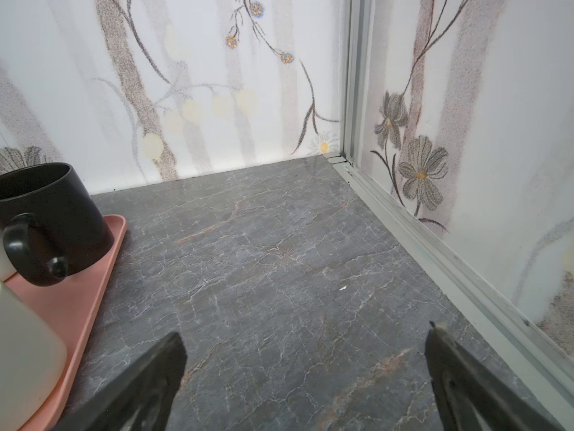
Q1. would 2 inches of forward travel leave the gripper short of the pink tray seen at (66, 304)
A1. Yes

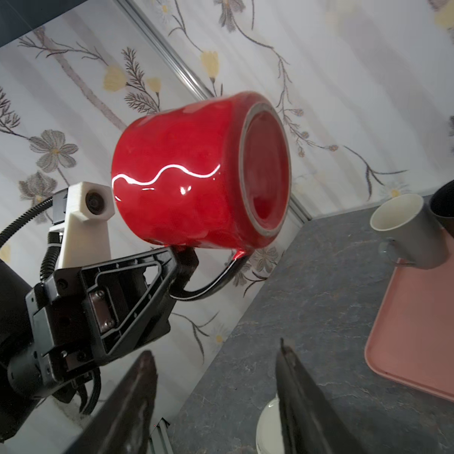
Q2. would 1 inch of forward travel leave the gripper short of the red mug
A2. Yes

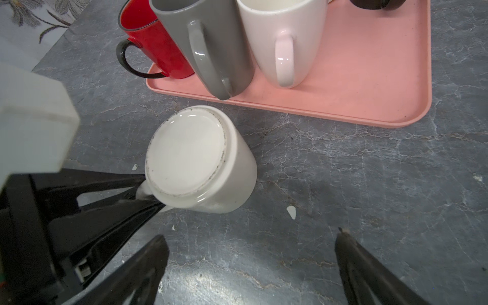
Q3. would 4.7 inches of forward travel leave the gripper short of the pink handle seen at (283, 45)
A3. No

